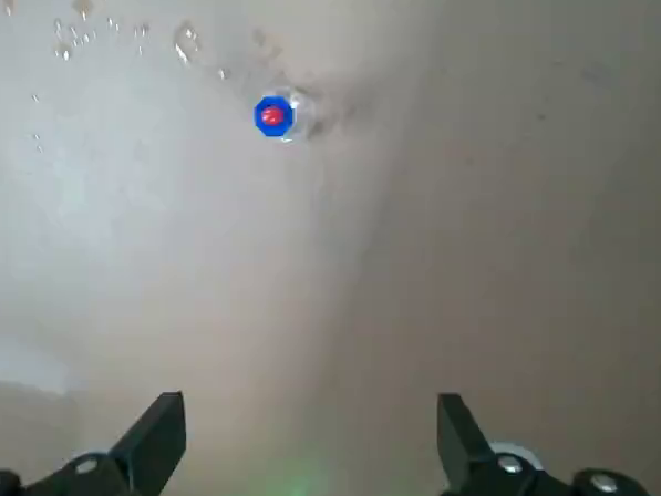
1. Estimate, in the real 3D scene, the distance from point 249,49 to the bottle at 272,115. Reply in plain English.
It comes to 147 millimetres.
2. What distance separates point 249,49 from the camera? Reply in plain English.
Around 466 millimetres.
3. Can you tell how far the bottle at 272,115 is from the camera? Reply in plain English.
Estimated at 369 millimetres.
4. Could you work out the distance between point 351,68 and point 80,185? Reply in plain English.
Roughly 355 millimetres in a straight line.
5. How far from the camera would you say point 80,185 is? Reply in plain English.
Roughly 526 millimetres from the viewpoint.
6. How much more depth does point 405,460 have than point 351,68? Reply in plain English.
I'd say 147 millimetres.
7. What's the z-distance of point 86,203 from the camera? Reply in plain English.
Looks like 532 millimetres.
